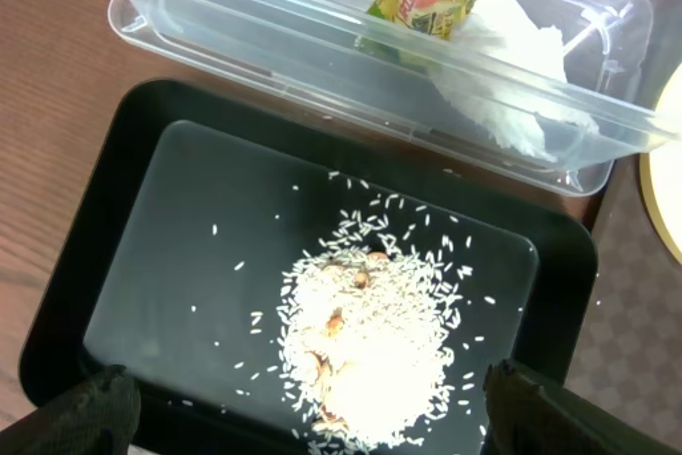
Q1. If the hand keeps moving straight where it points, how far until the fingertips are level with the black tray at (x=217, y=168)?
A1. 187 millimeters

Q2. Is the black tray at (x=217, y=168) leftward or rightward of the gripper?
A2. Left

